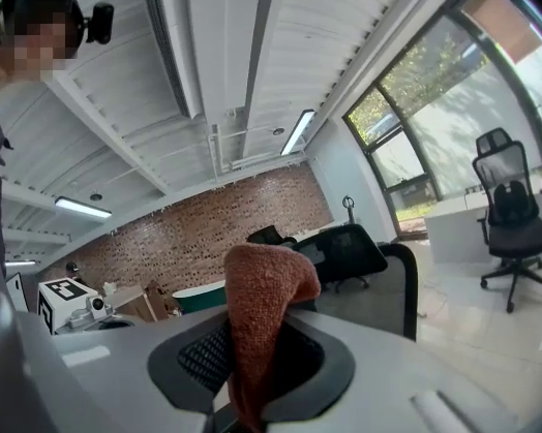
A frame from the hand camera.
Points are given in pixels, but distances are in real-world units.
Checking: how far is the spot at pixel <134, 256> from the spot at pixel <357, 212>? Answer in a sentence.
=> The spot at pixel <134, 256> and the spot at pixel <357, 212> are 4.83 m apart.
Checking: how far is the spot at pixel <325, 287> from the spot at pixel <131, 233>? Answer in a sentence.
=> The spot at pixel <325, 287> and the spot at pixel <131, 233> are 3.86 m apart.
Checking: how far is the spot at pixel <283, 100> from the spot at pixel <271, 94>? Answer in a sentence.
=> The spot at pixel <283, 100> and the spot at pixel <271, 94> are 0.31 m apart.
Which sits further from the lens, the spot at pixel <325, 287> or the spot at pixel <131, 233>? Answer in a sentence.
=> Of the spot at pixel <131, 233> and the spot at pixel <325, 287>, the camera is farther from the spot at pixel <131, 233>.
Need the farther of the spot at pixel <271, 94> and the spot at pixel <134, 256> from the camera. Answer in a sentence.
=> Of the two, the spot at pixel <271, 94> and the spot at pixel <134, 256>, the farther is the spot at pixel <134, 256>.
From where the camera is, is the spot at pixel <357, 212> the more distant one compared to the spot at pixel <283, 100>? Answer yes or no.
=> yes
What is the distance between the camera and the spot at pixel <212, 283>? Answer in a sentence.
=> In camera coordinates, the spot at pixel <212, 283> has a depth of 2.88 m.
